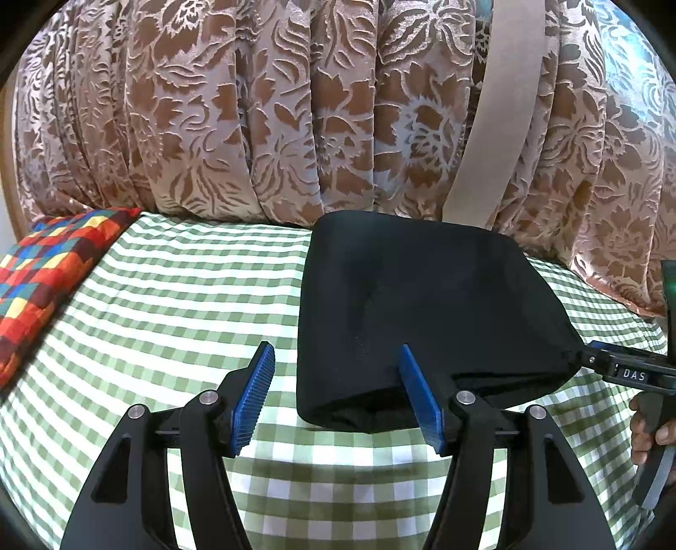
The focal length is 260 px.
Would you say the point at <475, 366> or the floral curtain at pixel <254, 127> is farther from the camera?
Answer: The floral curtain at pixel <254, 127>.
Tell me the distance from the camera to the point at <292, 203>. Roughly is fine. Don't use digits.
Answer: Thirty-nine centimetres.
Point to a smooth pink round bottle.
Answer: Not in this picture.
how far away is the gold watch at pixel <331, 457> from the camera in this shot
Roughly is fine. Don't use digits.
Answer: No gold watch in view.
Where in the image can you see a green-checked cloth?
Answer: <178, 305>
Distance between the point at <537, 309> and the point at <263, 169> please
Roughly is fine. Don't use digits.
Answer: Thirty-nine centimetres.
